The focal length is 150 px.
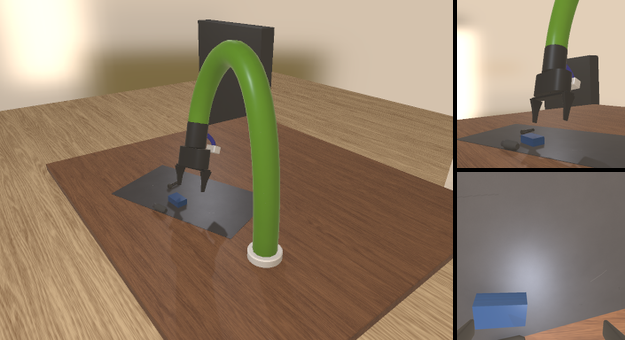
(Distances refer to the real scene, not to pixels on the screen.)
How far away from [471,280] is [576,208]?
12.8 centimetres

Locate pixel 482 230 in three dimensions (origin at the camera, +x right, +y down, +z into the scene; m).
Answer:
(-0.053, -0.023, 0.132)

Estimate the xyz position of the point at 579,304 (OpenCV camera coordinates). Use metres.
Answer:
(0.053, 0.066, 0.200)

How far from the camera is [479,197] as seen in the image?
0.12 m

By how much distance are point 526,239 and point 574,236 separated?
0.05 m

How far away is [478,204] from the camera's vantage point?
0.400 feet

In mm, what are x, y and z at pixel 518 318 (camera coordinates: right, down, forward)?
(-25, 71, 165)

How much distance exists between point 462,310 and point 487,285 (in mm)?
47

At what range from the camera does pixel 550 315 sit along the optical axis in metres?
0.20

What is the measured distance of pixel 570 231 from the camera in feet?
0.48

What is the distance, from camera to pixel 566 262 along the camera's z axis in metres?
0.16

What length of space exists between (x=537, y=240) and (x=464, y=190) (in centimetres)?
7.4

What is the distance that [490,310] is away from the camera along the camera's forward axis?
15.2 cm

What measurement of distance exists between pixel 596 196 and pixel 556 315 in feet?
0.51

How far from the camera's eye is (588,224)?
0.479ft

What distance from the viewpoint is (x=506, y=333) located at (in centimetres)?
20.4

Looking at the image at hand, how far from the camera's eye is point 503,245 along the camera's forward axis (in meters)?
0.14

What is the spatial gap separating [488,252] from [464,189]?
5.6 centimetres
